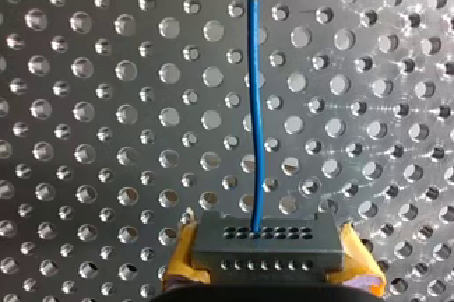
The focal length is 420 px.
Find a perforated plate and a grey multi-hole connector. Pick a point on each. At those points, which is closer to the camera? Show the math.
Perforated plate: pixel (408, 91), depth ≈ 20.0 cm
Grey multi-hole connector: pixel (287, 255), depth ≈ 11.2 cm
Depths: 11.2 < 20.0
Closer to the camera: grey multi-hole connector
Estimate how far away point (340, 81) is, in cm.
19.9
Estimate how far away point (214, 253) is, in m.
0.114
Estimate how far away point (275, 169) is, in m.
0.207
